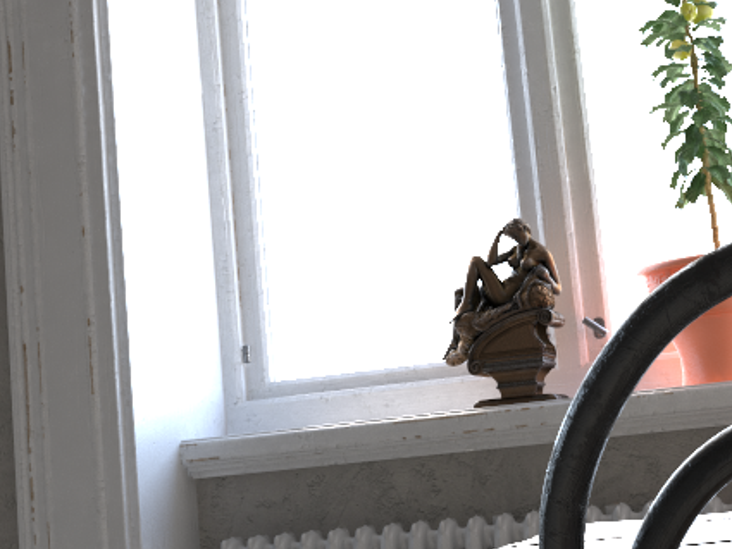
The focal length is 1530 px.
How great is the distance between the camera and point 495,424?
2.56m

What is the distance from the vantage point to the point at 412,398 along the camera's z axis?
9.27ft

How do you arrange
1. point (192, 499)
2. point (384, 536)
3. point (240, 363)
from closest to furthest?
point (384, 536) → point (192, 499) → point (240, 363)

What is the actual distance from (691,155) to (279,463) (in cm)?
90

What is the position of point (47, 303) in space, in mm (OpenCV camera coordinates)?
(-542, 49, 2646)

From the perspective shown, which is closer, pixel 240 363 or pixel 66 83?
pixel 66 83

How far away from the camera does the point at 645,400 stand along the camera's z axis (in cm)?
248

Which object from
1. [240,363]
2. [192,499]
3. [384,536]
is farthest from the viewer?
[240,363]

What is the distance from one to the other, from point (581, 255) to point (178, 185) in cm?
76

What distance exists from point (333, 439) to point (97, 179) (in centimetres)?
60

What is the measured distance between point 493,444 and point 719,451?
1.84m

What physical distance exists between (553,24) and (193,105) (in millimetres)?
715

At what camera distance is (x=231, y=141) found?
3.03 metres

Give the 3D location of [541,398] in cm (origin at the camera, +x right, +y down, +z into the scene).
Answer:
(30, 21, 258)

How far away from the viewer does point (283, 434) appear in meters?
2.68

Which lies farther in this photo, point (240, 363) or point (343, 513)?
point (240, 363)

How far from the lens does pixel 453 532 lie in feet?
8.32

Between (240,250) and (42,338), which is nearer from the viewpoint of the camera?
(42,338)

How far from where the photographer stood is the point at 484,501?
2.61 metres

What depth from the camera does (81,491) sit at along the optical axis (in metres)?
2.59

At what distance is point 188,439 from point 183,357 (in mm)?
154

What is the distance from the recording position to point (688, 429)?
8.21 ft

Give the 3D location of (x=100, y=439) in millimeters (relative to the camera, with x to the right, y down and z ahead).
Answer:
(-440, 274, 2588)
